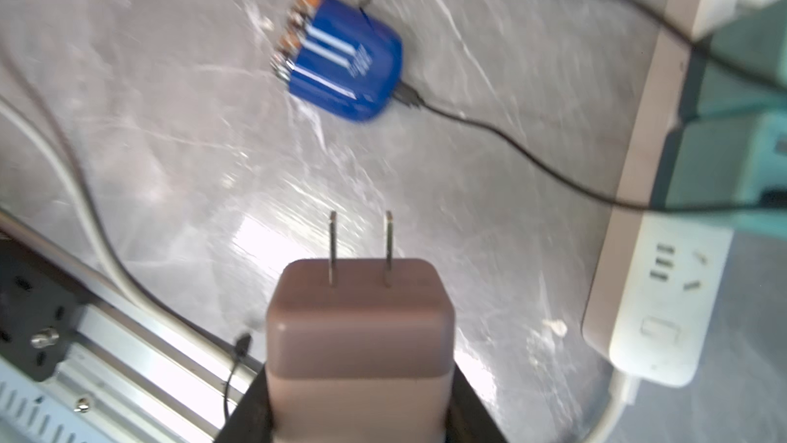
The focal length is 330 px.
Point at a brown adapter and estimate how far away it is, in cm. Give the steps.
Location: (358, 317)
Edges: (267, 347), (453, 347)
Size in the image = 453 - 267 = 186 px
Real size ≈ 4.0 cm
Depth = focal length × real size / size in the image = 330 × 4.0 / 186 = 7.1 cm
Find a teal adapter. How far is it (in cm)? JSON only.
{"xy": [739, 156], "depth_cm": 12.1}
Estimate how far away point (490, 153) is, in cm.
19.7
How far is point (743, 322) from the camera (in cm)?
17.9
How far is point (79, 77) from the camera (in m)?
0.235
